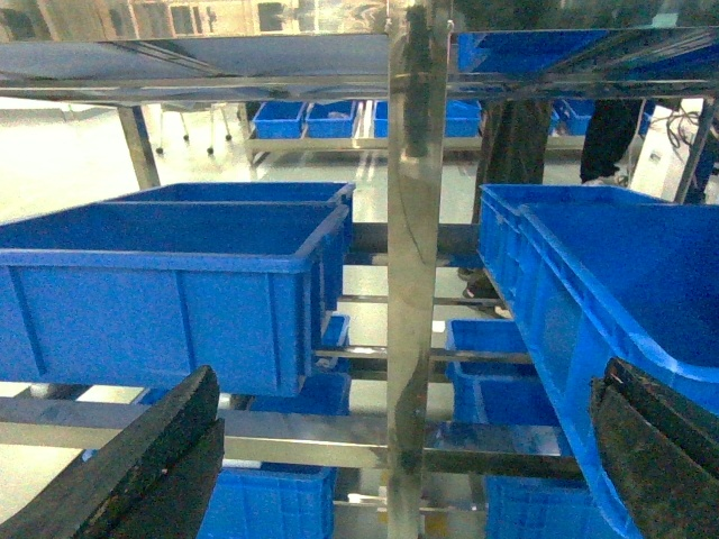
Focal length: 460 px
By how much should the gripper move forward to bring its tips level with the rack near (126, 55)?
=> 0.367m along the approach axis.
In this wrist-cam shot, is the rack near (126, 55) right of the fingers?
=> No.
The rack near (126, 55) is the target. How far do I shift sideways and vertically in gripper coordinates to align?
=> Move 0.218m left and 0.037m up.
